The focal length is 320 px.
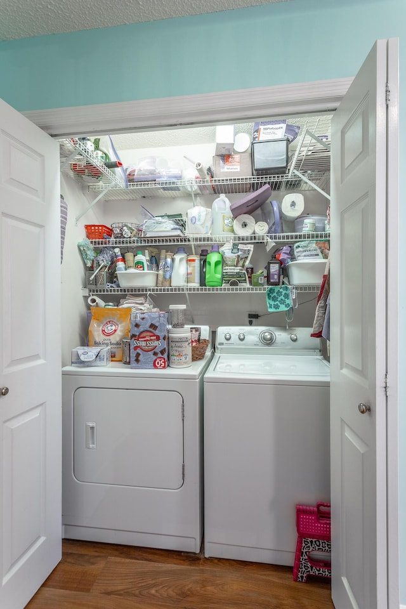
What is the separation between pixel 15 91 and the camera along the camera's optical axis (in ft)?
4.94

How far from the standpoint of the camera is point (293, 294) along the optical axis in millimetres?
2162

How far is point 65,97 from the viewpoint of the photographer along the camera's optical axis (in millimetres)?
1471

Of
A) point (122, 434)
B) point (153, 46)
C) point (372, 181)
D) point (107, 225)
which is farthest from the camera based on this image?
point (107, 225)

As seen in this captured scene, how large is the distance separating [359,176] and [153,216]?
1.63m

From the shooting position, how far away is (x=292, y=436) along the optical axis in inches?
61.2

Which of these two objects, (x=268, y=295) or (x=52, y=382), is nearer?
(x=52, y=382)

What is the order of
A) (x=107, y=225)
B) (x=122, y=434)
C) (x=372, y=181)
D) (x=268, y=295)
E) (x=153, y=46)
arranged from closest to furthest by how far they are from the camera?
(x=372, y=181), (x=153, y=46), (x=122, y=434), (x=268, y=295), (x=107, y=225)

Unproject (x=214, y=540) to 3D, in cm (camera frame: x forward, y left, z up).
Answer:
(162, -6, -118)

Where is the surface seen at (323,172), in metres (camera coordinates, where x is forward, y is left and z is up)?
(2.19, -0.81, 0.90)

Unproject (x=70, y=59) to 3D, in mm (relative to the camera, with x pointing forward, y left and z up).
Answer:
(1461, 601, 1106)

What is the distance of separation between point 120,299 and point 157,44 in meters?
1.68

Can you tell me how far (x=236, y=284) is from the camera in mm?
2248

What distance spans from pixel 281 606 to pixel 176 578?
483 millimetres

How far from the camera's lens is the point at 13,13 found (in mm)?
1352

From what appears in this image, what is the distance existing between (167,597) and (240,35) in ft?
7.96

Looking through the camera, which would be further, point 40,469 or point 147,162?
point 147,162

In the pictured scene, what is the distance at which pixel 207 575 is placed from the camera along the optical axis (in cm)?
153

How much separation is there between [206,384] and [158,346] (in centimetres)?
34

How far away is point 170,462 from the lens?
1647 millimetres

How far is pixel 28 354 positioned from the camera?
136 centimetres

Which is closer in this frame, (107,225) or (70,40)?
(70,40)

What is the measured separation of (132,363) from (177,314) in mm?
396
